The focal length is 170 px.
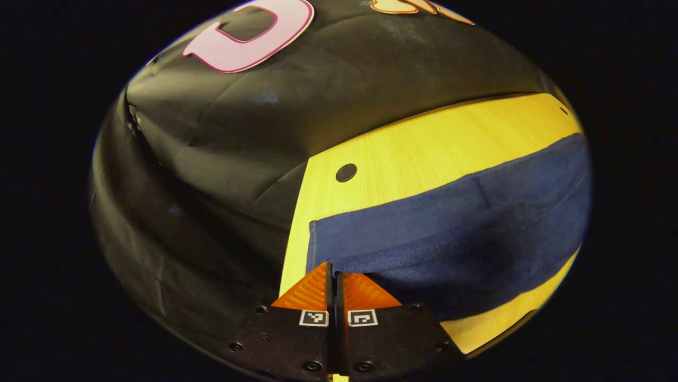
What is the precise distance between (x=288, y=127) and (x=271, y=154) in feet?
0.430

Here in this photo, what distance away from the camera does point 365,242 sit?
25.3cm

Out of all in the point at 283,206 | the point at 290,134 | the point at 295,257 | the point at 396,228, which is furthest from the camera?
the point at 283,206

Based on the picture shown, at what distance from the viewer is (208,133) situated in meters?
0.375

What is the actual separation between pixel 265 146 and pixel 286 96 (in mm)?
199

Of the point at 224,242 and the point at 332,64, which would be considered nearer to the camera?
the point at 332,64

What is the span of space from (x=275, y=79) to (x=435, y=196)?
42.1cm

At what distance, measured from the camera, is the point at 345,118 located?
41.1 centimetres

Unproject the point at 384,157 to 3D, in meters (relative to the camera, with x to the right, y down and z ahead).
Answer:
(0.105, -0.096, 0.372)

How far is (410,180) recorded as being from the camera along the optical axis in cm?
29.1

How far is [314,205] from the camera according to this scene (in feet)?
1.304

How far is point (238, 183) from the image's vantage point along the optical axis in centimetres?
56.5

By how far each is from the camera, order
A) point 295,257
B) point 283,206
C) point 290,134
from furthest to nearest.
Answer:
point 283,206 → point 290,134 → point 295,257

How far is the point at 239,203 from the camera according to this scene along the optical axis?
24.92 inches

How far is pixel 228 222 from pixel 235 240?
0.305ft

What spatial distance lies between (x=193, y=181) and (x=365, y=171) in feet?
2.081

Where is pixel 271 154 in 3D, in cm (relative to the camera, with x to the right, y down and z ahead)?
(-21.9, -14.6, 50.6)

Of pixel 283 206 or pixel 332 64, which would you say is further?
pixel 283 206

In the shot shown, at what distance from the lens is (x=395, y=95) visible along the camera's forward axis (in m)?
0.337

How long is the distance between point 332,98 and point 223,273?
67.7cm

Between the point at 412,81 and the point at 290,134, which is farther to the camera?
the point at 290,134

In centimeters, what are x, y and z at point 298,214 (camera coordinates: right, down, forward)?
(-9.9, 5.6, 40.5)

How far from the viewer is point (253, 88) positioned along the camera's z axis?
29.1 cm
